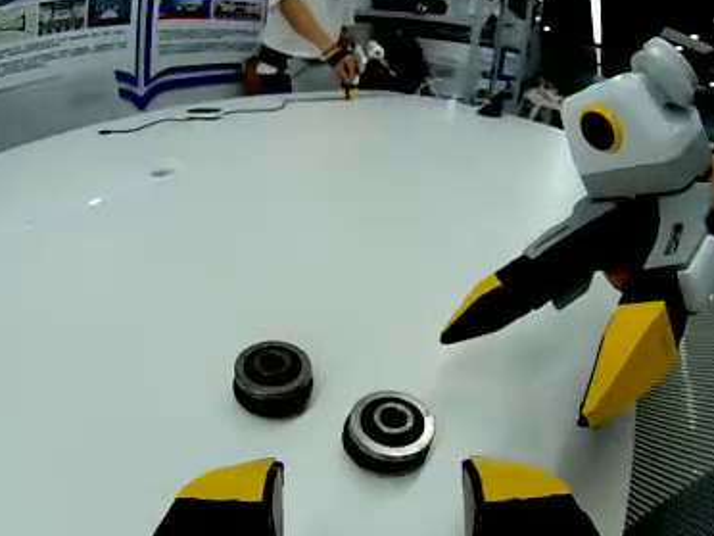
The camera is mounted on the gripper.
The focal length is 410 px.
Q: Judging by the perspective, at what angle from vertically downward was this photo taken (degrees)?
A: 60
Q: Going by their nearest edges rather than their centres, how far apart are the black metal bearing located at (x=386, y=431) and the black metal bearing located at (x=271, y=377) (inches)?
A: 1
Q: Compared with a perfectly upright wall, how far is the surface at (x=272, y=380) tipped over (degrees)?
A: 83
